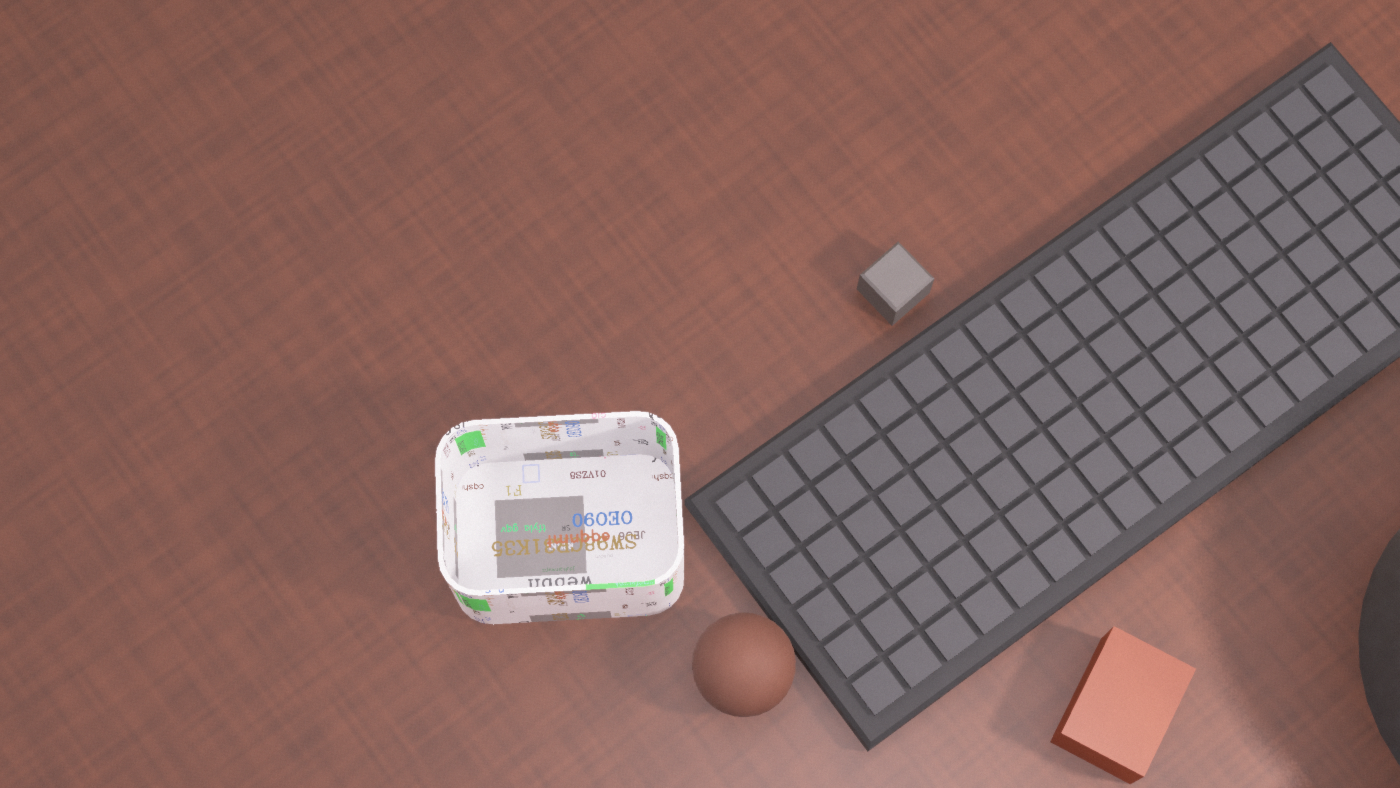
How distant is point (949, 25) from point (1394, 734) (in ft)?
1.202

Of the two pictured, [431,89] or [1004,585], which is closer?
[1004,585]

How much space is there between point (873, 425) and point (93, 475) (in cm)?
33.6

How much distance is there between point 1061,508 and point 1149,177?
156 mm

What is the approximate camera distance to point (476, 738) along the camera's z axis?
96.2 centimetres

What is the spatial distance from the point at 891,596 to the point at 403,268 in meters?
0.258

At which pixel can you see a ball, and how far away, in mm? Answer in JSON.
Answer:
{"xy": [743, 664], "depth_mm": 928}

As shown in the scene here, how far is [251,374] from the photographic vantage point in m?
1.004

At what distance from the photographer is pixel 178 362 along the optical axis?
1005 mm

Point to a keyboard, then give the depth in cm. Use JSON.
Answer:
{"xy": [1076, 401], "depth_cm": 98.7}

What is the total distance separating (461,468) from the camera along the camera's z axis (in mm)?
978

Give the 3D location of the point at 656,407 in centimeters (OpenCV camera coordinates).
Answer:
(-1.9, 0.6, 100.0)

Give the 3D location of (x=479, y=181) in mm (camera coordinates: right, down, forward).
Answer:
(-98, -95, 1028)

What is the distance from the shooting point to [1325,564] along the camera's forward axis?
98.3 cm

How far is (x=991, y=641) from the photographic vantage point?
0.960m

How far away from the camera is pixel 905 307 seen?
0.997 m

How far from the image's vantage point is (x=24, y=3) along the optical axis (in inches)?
41.33
